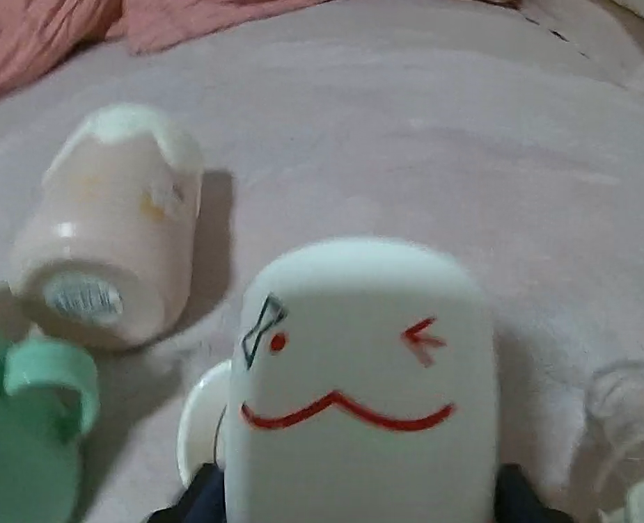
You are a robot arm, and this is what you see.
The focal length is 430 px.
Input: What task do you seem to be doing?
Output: Picking up or holding a white cup-like object
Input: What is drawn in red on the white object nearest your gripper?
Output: A winking face with a wavy mouth
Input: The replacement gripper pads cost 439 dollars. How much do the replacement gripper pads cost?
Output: The replacement gripper pads cost 439 dollars.
Input: What depth does the camera see the pale pink cup @ 115,245 at? Measure in centimetres. Reply in plain English.
Output: 13.8cm.
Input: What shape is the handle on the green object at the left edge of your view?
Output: A rounded loop
Input: Point 269,427 — depth? Measure in centimetres. Reply in plain English.
Output: I'd say 8.2cm.
